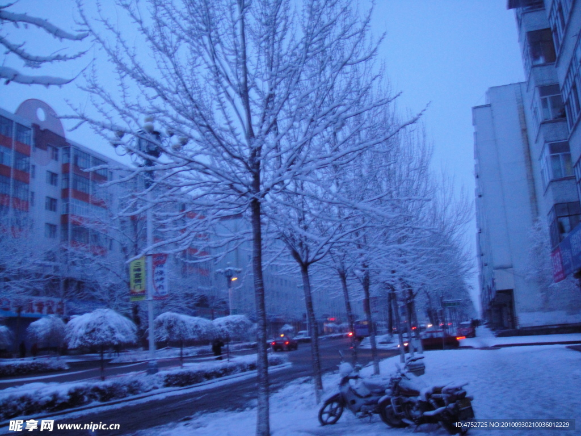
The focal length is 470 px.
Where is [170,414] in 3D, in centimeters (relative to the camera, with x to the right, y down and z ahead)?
(-321, 527, 1256)

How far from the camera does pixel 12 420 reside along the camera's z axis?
11438mm

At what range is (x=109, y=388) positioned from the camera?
15.6 metres

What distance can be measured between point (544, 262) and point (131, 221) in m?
36.1

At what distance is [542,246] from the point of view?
135 feet

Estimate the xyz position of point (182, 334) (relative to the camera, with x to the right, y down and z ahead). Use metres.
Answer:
(-5.69, 6.14, 24.81)

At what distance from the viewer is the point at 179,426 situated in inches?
415

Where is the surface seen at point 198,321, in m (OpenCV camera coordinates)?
(-5.30, 5.98, 27.11)

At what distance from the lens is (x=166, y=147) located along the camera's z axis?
789 centimetres

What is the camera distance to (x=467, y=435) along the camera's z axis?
23.2 ft

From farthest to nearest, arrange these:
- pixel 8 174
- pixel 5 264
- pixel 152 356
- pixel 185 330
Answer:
pixel 8 174 → pixel 5 264 → pixel 185 330 → pixel 152 356

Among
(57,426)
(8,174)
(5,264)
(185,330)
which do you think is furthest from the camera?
(8,174)

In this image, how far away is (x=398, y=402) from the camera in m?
7.98

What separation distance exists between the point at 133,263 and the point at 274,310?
150ft

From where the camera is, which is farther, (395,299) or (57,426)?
(395,299)

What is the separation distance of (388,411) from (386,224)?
3.95m

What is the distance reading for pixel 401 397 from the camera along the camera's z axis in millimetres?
7973

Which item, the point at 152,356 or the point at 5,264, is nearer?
the point at 152,356

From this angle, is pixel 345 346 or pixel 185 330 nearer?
pixel 185 330

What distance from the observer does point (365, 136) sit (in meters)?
13.0

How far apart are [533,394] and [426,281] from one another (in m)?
8.86

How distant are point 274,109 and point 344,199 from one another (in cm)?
200

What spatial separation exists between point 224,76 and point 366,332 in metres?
53.1
